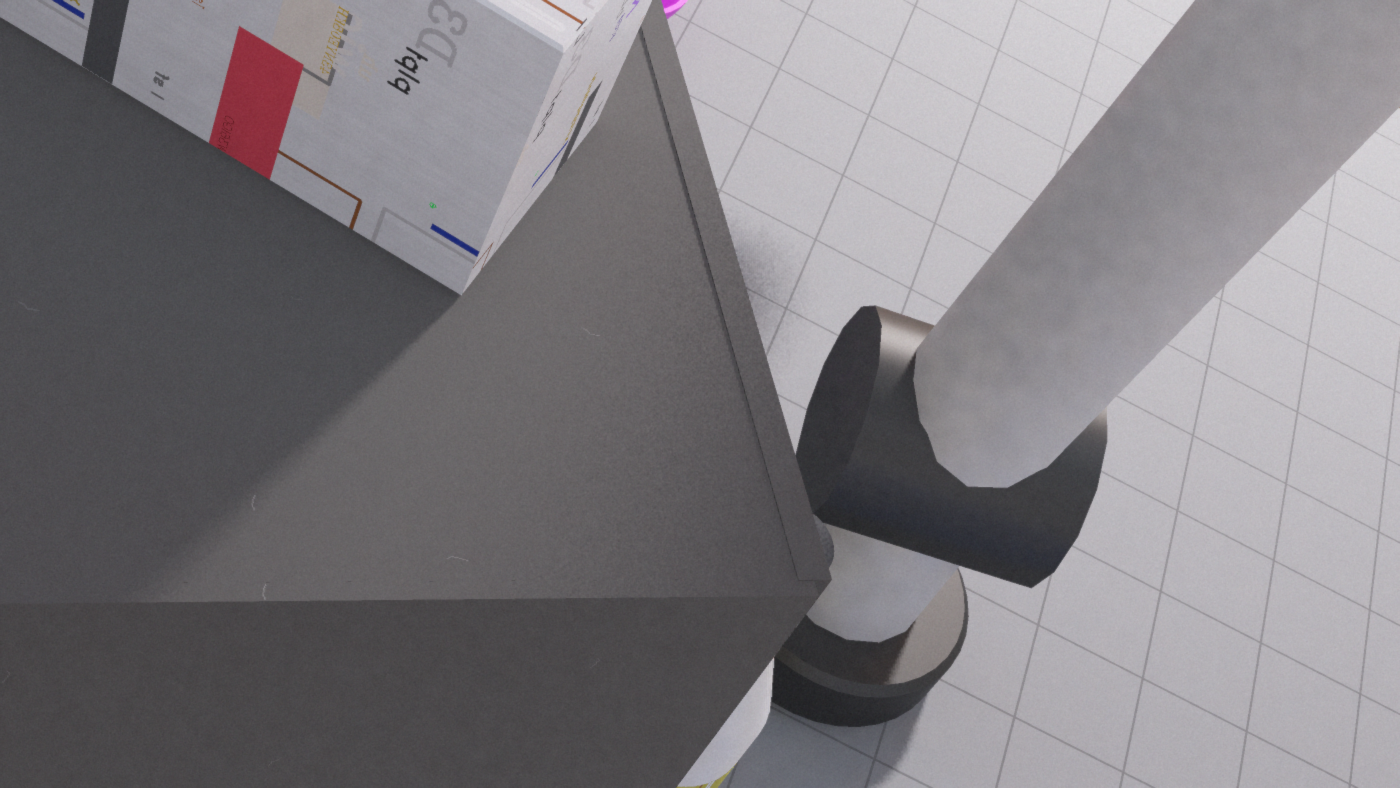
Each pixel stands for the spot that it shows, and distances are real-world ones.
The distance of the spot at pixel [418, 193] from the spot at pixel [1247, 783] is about 27.1 inches.
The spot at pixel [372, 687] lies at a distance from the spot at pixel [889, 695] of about 20.5 inches.
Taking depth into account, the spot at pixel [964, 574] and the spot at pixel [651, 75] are 21.6 inches apart.
